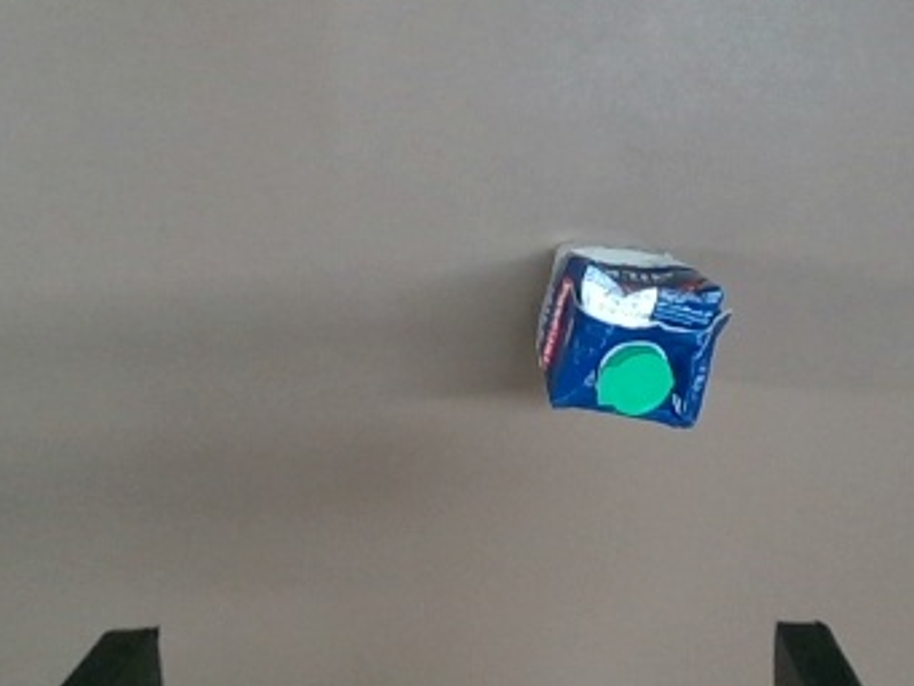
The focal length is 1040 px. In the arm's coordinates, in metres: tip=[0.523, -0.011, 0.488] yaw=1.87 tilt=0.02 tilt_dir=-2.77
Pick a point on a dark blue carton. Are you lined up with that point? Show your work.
Dark blue carton: pixel (628, 328)
Spot straight below the gripper: (514, 286)
Offset right in the picture ≈ 0.052 m
Offset up in the picture ≈ 0.005 m (measured in the arm's xy plane; from this camera angle, the point appears below the landing spot)
Picture right, in the arm's axes = (cos(yaw), sin(yaw)) = (cos(1.87), sin(1.87)) = (-0.295, 0.956)
Picture up, in the arm's axes = (-sin(yaw), cos(yaw)) = (-0.956, -0.295)
Move = offset right × picture right + offset up × picture up = 0.052 × (-0.295, 0.956) + 0.005 × (-0.956, -0.295) = (-0.020, 0.048) m
New position = tip + move = (0.523, -0.011) + (-0.020, 0.048) = (0.503, 0.037) m
Length of the move = √((-0.020)² + 0.048²) = 0.052 m
Lined up (within 0.02 m)? 0.052 ≥ 0.02, so no
